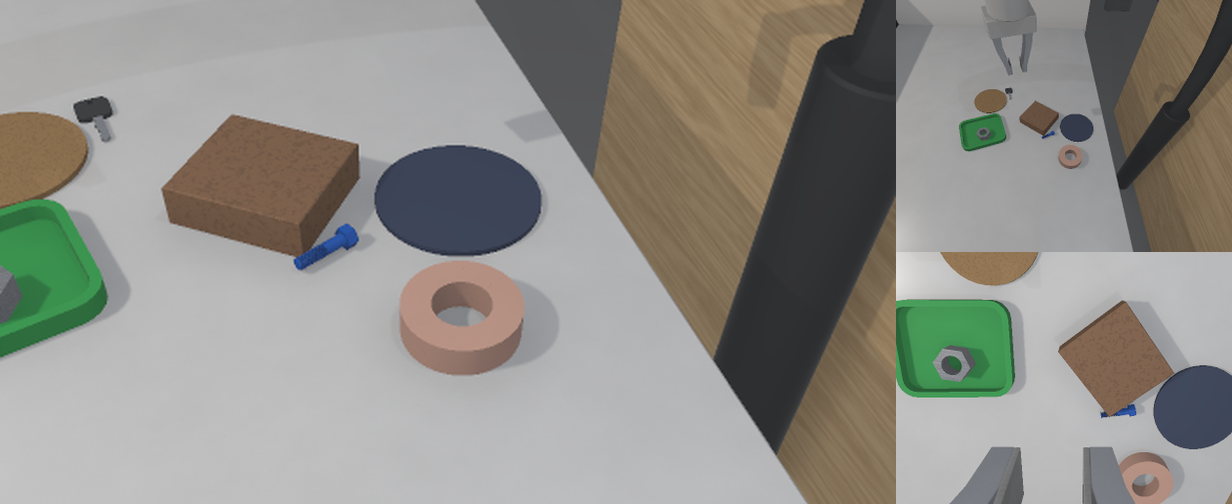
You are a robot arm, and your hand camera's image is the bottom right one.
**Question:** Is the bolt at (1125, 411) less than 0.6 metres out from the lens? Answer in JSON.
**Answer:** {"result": true}

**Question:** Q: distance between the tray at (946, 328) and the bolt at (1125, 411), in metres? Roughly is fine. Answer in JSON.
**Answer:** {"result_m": 0.21}

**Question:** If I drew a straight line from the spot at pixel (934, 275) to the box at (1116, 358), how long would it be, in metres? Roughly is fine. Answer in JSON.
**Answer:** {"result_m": 0.20}

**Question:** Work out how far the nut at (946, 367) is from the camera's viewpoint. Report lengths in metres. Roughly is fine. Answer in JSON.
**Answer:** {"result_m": 0.30}

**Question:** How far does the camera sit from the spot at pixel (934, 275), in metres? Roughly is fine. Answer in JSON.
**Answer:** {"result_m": 0.28}

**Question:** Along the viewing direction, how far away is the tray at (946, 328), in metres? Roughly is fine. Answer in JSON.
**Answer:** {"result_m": 0.30}

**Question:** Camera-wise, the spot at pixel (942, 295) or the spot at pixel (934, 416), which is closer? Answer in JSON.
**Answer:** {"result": "spot at pixel (942, 295)"}

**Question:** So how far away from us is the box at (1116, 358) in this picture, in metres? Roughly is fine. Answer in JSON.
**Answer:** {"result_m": 0.27}

